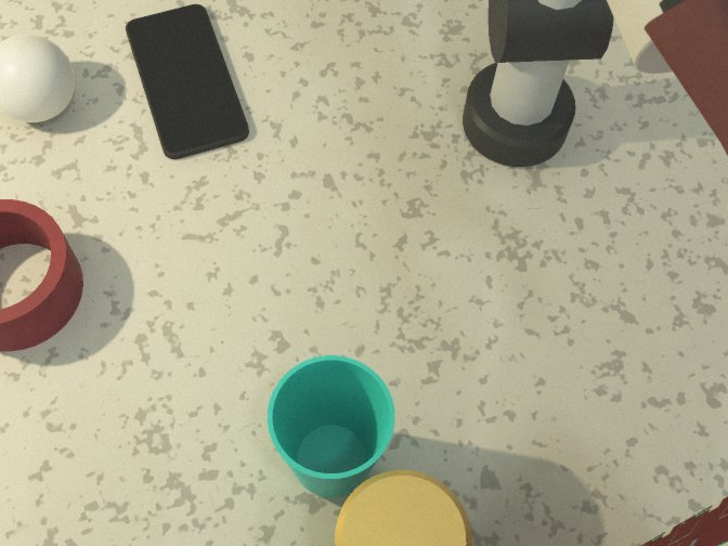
The phone at column 186, row 81 sits 29.1 inches from the camera.
The distance between the lens and the cup at column 330, row 423 is 24.4 inches.
The ball at column 29, row 78 is at a depth of 26.6 inches.
The spot at column 557, row 151 is at a depth of 28.4 inches.
The distance between the lens and the spot at column 563, row 82 is 28.2 inches.
Along the camera's viewing axis, the spot at column 204, row 83 is 29.1 inches out.
The spot at column 532, row 10 sits 23.3 inches from the camera.
